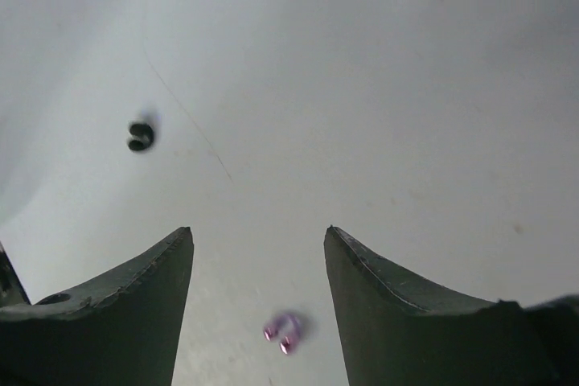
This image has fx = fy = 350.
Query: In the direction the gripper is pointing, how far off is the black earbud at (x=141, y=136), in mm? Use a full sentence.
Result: The fingertips would draw even with the black earbud at (x=141, y=136) after a forward move of 146 millimetres.
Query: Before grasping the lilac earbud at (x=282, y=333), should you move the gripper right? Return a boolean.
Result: True
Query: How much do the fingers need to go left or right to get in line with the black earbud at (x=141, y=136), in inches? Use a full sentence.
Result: The side-to-side move that centers the gripper on the black earbud at (x=141, y=136) is 4.0 inches left.
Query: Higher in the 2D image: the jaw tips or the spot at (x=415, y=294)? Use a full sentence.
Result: The jaw tips are higher in the 2D image.
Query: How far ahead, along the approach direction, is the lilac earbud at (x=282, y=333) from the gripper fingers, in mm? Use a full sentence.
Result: Only counting the approach direction, the lilac earbud at (x=282, y=333) is forward of the fingertip plane by 6 millimetres.
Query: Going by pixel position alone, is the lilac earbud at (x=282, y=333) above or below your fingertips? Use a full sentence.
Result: In the frame, the lilac earbud at (x=282, y=333) is below the fingertips.
